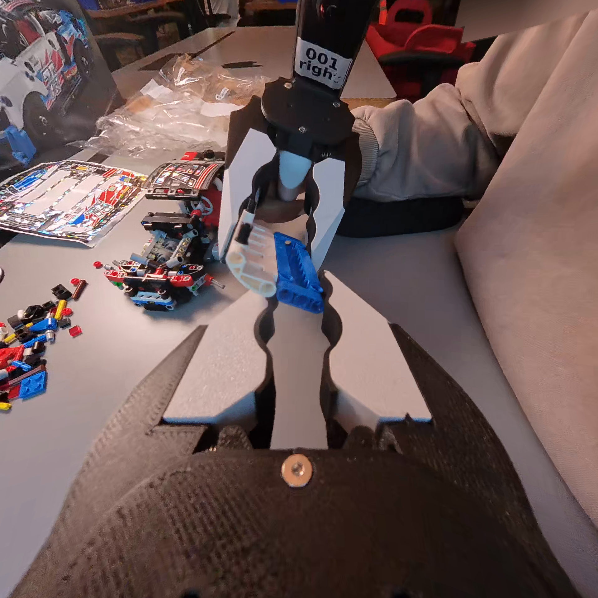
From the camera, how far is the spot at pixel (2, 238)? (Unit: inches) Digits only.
13
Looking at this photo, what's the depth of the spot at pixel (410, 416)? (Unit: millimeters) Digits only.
64
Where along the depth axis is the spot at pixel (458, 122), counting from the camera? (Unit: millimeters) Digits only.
271
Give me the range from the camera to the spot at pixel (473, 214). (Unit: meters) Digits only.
0.25
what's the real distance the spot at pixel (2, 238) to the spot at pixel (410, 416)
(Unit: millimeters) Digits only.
497
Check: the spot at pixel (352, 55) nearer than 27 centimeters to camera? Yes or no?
yes
